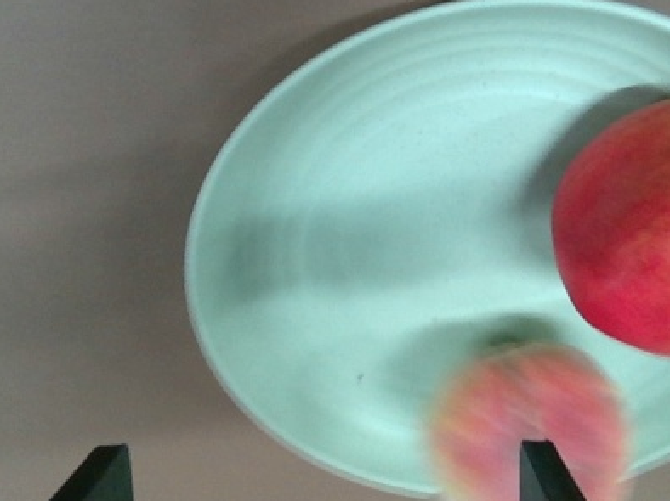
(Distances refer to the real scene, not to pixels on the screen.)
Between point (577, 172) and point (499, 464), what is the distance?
0.114m

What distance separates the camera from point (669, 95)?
0.207m

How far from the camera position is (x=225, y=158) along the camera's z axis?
0.221 m

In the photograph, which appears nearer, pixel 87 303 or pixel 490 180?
pixel 490 180

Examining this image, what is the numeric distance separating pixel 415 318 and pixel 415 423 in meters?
0.059

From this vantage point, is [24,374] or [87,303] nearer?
[87,303]

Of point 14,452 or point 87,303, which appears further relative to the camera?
point 14,452

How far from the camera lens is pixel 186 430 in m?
0.339

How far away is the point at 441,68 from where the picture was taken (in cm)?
21.1

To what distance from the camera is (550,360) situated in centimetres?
24.2

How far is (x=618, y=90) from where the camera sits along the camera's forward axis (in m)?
0.208

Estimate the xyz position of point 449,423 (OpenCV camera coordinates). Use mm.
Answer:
(44, 66, 252)

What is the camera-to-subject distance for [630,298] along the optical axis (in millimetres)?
165

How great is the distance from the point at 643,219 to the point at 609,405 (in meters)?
0.097

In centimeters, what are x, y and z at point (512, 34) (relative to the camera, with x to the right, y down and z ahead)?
(5.5, -6.7, 19.9)

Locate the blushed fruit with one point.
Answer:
[517,432]

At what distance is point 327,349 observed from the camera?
286 mm

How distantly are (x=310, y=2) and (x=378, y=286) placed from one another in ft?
0.372
